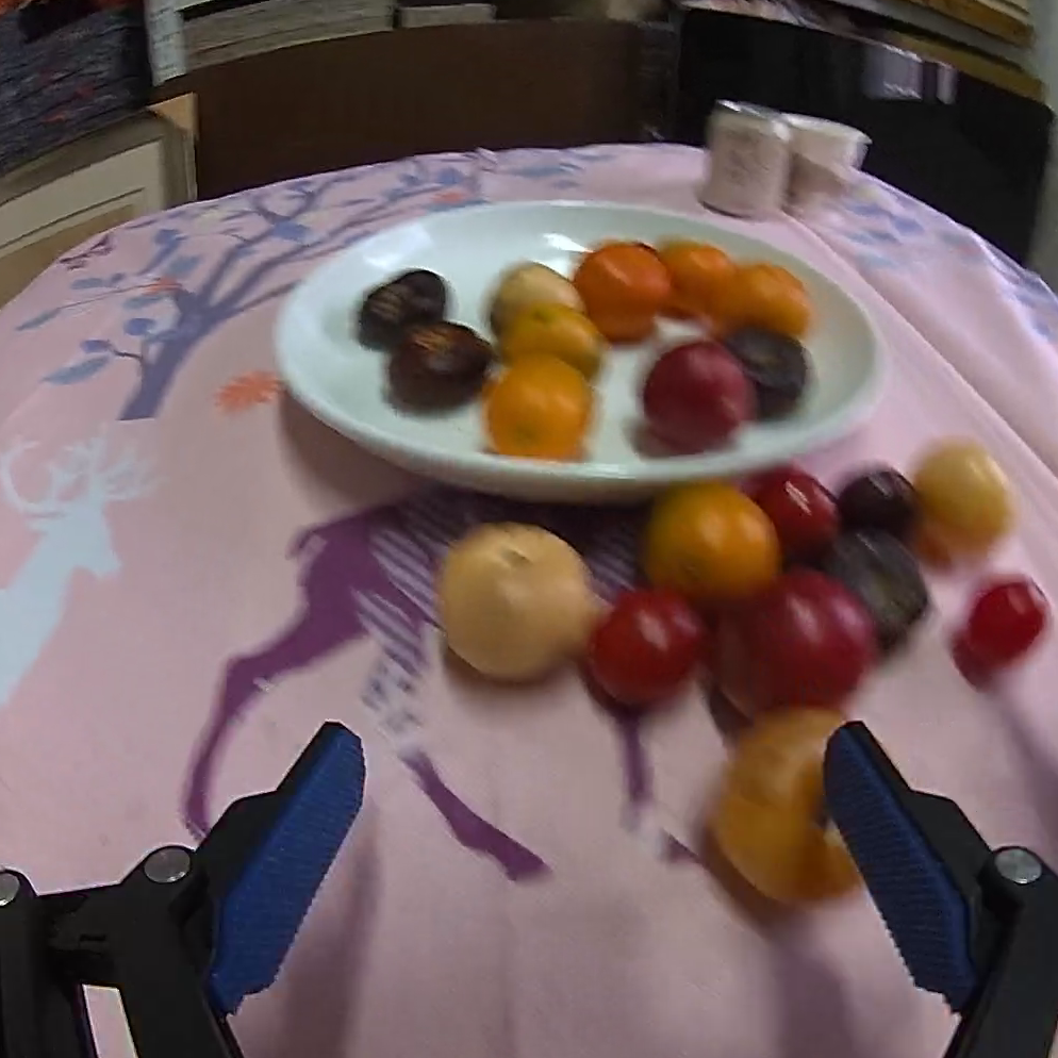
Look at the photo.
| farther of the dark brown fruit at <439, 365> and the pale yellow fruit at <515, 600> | the dark brown fruit |
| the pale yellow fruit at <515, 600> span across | 38 mm |
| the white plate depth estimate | 250 mm |
